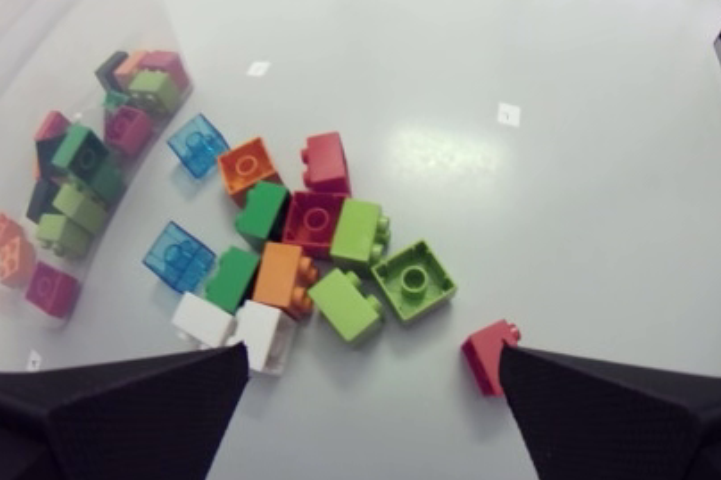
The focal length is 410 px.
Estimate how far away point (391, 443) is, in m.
0.190
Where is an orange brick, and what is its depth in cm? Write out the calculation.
Position in the image: (288, 272)
Opposite edges: (281, 308), (293, 245)
Size in pixels = √((293 - 281)² + (308 - 245)²) = 64 px
Real size ≈ 3.2 cm
Depth = focal length · real size / size in pixels = 410 · 3.2 / 64 = 20.5 cm
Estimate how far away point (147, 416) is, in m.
0.061
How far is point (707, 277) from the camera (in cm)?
20.1
